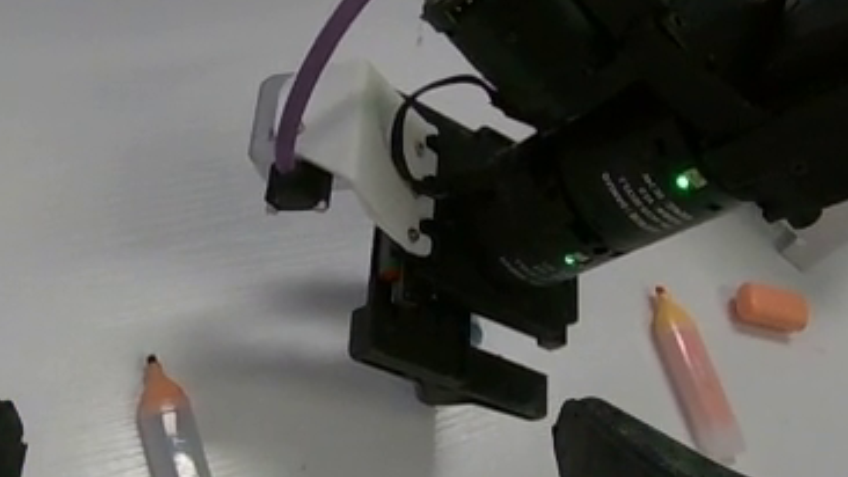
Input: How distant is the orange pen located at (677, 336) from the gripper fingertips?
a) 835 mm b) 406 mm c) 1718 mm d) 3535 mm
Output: b
